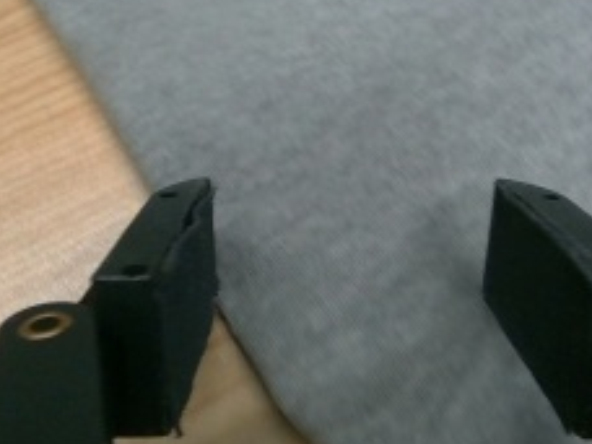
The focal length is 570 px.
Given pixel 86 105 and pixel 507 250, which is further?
pixel 86 105

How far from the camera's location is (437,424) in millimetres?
86

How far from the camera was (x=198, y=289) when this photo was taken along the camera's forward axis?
0.083 m

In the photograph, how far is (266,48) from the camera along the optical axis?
12.0cm

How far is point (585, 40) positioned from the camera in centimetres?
12.2

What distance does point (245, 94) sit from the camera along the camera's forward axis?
0.364ft

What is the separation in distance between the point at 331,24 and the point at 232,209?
0.181ft

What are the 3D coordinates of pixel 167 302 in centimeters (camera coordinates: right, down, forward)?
(-1.6, 1.0, 6.9)

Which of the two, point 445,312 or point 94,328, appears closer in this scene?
point 94,328

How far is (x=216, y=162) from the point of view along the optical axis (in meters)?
0.103

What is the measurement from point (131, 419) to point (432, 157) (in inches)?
2.64

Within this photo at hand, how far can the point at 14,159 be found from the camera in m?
0.120

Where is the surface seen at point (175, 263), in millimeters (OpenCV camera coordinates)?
(-15, 5, 72)

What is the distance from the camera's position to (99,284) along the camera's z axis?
6.7cm

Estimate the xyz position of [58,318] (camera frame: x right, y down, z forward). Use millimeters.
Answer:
(-28, 11, 66)

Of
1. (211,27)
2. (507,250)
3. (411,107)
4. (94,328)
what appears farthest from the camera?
(211,27)

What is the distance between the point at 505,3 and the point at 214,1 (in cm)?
7.0

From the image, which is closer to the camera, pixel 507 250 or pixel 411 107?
pixel 507 250

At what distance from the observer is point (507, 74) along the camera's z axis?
11.5cm

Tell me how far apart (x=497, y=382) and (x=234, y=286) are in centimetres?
4.4

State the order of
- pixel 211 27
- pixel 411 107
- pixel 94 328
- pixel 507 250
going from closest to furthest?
pixel 94 328
pixel 507 250
pixel 411 107
pixel 211 27

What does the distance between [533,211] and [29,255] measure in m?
0.093
